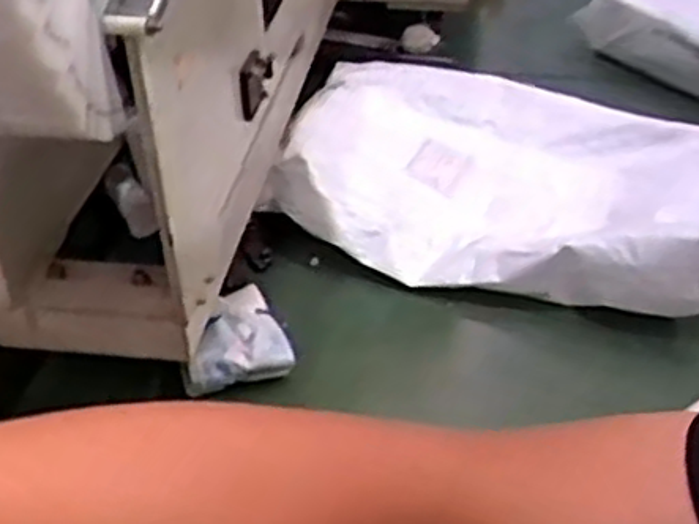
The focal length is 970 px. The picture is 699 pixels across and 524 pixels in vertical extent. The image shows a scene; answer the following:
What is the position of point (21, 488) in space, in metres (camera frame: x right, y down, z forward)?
(-0.091, 0.063, 0.272)

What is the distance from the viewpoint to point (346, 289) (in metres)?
1.535

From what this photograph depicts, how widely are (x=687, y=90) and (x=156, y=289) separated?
1470 millimetres

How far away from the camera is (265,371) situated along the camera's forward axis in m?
1.309

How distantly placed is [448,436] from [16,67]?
55.3cm

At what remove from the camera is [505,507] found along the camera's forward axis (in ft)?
1.072

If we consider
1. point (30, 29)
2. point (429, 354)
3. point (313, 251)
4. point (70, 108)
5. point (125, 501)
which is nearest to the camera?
point (125, 501)

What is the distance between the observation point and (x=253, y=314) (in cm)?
135.5

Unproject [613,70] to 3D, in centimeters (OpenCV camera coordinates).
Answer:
(62.9, -45.8, 228.8)

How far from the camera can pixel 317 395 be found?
1.352 metres

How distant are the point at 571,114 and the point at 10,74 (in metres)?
1.229

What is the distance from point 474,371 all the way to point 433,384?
6.2cm

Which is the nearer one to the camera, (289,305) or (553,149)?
(289,305)

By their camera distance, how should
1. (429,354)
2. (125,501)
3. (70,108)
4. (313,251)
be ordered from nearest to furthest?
(125,501) → (70,108) → (429,354) → (313,251)

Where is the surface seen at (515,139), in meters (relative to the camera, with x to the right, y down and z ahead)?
(0.304, -0.224, 1.764)

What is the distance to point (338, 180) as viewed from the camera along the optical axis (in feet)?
5.270

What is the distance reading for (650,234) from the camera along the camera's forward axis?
4.503 ft

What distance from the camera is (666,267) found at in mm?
1343

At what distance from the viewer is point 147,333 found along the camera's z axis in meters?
1.137

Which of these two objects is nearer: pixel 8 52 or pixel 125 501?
pixel 125 501

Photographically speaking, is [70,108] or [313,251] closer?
[70,108]

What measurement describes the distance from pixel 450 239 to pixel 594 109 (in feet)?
1.374

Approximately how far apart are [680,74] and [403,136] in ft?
2.504
